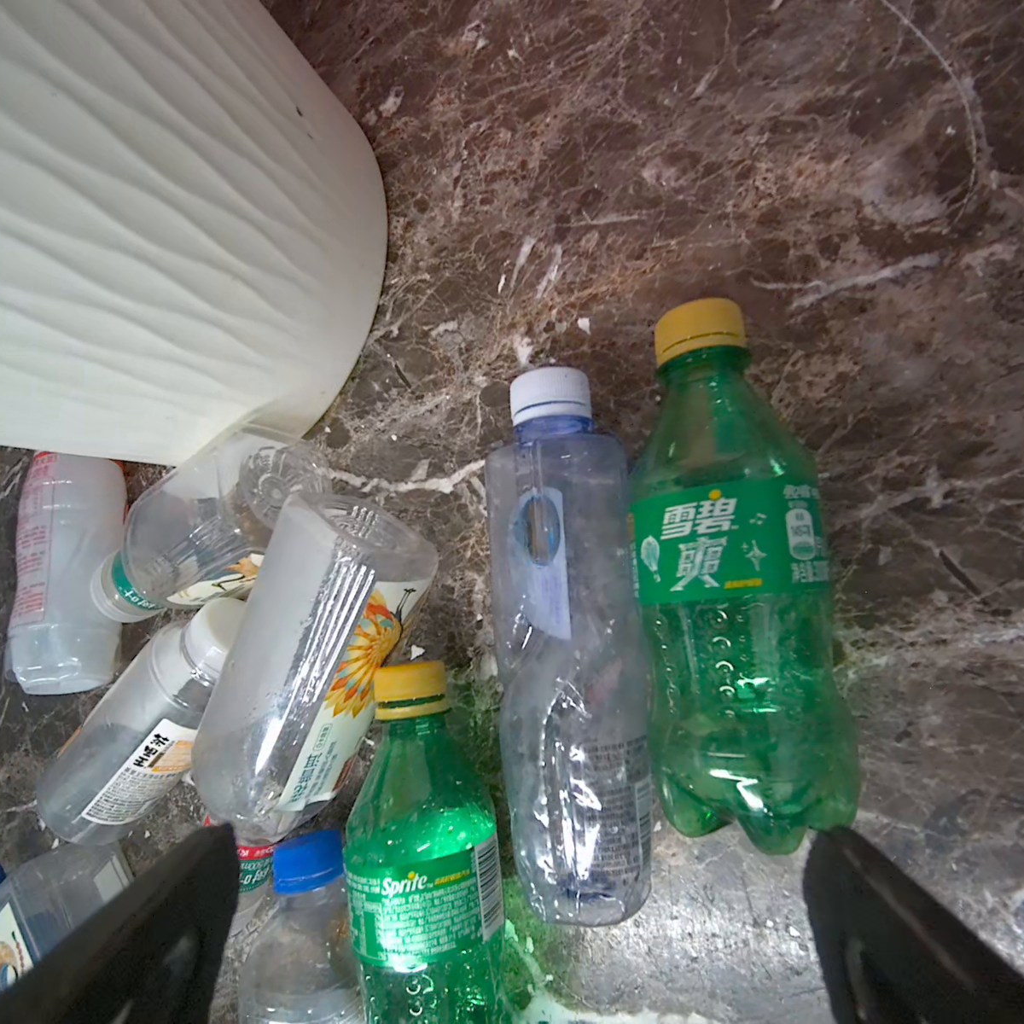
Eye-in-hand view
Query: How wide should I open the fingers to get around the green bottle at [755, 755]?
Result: 6 centimetres
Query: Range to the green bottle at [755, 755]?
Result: 16 centimetres
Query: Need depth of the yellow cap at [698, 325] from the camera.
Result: 19 centimetres
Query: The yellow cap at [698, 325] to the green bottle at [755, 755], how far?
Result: 13 centimetres
